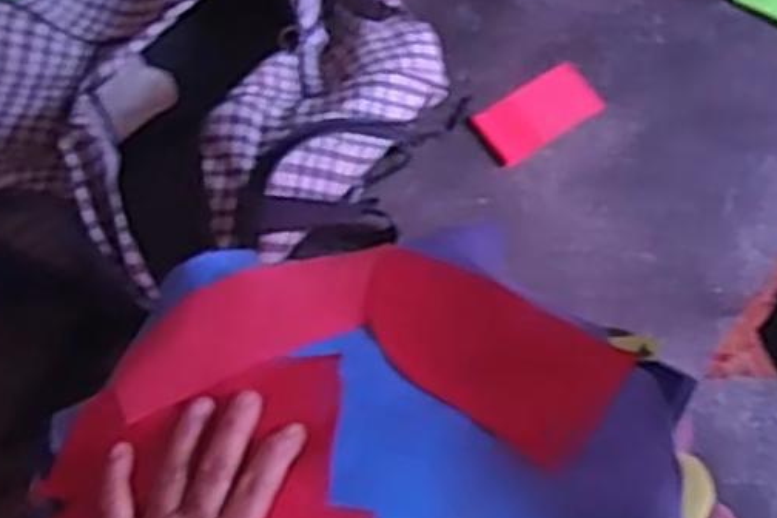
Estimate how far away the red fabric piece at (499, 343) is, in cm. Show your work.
Endpoints: (366, 288), (601, 418)
Physical size ≈ 15.1 cm
Apparent size = √((601 - 366)² + (418 - 288)²) = 269 px
Focal length ≈ 1060 px
Depth = focal length × physical size / apparent size = 1060 × 15.1 / 269 = 59.5 cm
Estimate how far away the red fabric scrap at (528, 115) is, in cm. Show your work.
Endpoints: (486, 146), (588, 82)
Physical size ≈ 11.7 cm
Apparent size = √((588 - 486)² + (146 - 82)²) = 120 px
Depth = focal length × physical size / apparent size = 1060 × 11.7 / 120 = 103.3 cm
